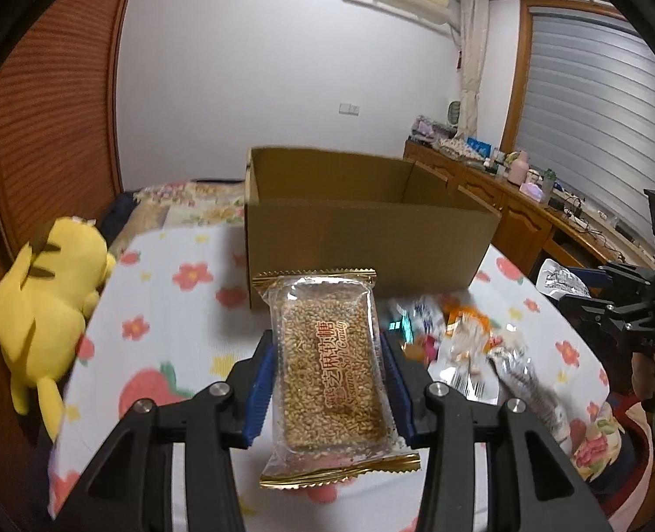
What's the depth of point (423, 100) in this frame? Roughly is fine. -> 1956 mm
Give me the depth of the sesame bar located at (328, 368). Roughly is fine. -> 103 mm
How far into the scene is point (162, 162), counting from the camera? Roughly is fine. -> 1675 mm
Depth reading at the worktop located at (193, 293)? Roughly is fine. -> 278 mm
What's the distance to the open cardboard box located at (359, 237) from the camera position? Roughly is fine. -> 246 mm
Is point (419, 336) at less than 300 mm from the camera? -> yes
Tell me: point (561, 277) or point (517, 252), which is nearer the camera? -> point (561, 277)
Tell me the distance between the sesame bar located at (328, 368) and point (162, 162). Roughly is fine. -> 2191 mm
